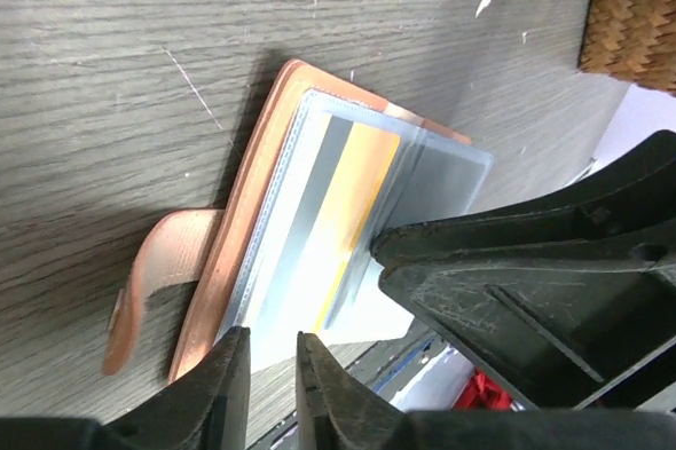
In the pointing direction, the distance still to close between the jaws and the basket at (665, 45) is 19.7 cm.
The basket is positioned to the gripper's right.
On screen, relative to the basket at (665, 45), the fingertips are lower.
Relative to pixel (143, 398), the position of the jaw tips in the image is higher.
